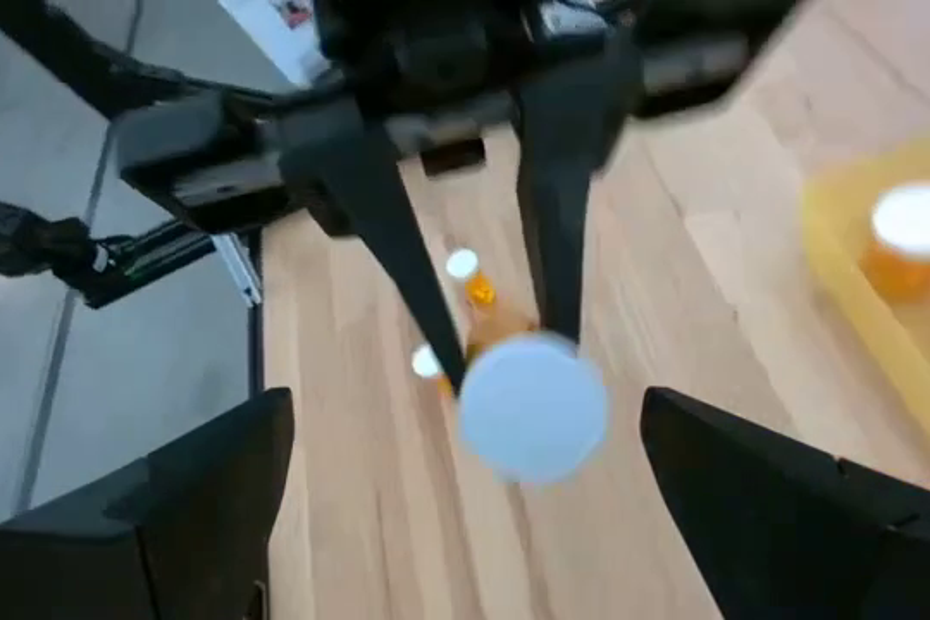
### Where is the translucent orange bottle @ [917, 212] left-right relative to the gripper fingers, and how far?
right: 28.2 centimeters

